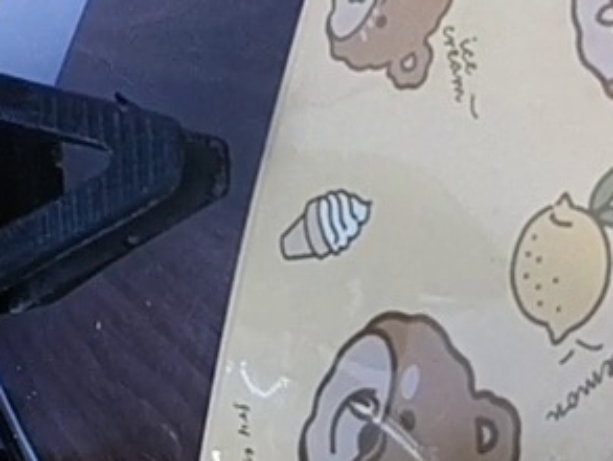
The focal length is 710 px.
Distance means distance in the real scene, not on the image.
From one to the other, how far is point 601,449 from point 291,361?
2.59 inches

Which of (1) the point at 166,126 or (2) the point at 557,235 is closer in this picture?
(2) the point at 557,235

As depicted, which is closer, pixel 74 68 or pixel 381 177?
pixel 381 177

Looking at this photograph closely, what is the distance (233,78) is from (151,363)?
12.7cm

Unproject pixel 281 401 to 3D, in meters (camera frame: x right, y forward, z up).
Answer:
(-0.005, 0.139, -0.034)

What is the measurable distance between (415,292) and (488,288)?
0.048ft

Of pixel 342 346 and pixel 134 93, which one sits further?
pixel 134 93

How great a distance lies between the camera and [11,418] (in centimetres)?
43.0

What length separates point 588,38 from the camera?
10.4 cm

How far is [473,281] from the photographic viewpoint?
110 mm

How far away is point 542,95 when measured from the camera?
109mm

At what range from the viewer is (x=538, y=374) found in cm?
9.9

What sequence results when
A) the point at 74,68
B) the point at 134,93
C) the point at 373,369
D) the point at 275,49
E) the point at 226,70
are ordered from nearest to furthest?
the point at 373,369
the point at 275,49
the point at 226,70
the point at 134,93
the point at 74,68

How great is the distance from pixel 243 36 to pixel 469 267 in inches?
8.72

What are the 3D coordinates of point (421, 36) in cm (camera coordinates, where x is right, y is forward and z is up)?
(2.1, 13.0, 3.7)

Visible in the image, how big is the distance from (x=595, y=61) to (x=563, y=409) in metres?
0.054

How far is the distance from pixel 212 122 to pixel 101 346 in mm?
125

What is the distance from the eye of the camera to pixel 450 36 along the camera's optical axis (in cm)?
12.5

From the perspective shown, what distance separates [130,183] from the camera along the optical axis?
148mm

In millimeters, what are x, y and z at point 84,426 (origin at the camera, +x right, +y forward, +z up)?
(-116, 344, -97)

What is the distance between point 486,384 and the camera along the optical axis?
10.5 centimetres

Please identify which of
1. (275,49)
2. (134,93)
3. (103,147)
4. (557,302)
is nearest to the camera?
(557,302)

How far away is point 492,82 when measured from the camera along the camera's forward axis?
0.116 m
